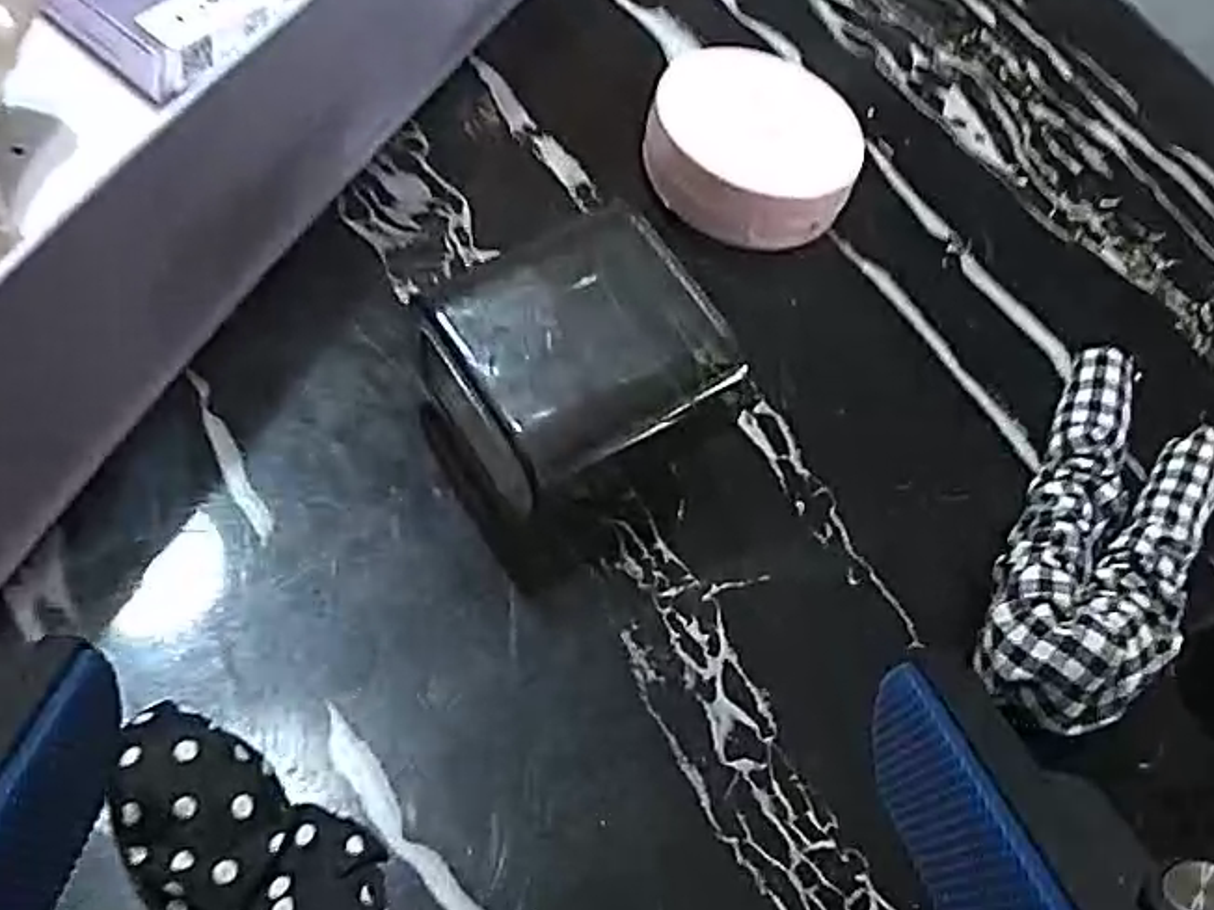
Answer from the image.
farther from lens, the round pink compact or the polka-dot scrunchie = the round pink compact
the round pink compact measured width = 47 millimetres
the polka-dot scrunchie at (269, 888) to the round pink compact at (755, 149) dist = 178 millimetres
